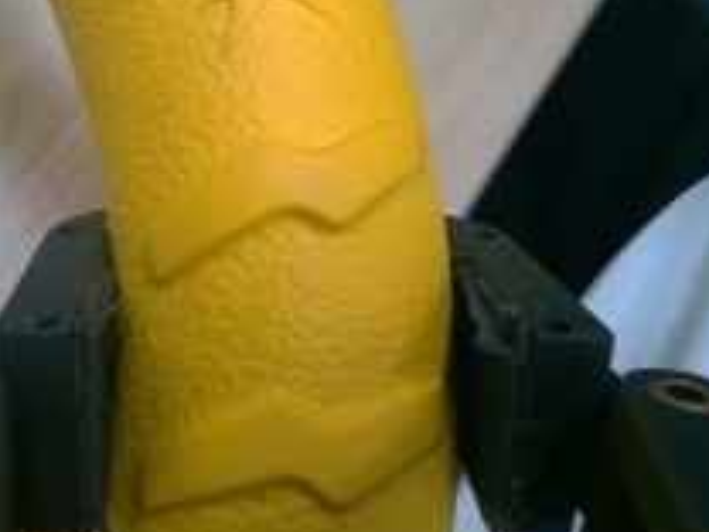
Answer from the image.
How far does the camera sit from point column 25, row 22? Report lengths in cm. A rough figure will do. 16 cm.
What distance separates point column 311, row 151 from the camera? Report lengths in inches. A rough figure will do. 3 in.
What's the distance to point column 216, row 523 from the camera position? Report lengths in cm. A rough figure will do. 8 cm.
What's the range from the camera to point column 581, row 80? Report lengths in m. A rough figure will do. 0.22 m.
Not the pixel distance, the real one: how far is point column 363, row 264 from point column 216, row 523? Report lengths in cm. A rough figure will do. 3 cm.
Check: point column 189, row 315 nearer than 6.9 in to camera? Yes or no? Yes.
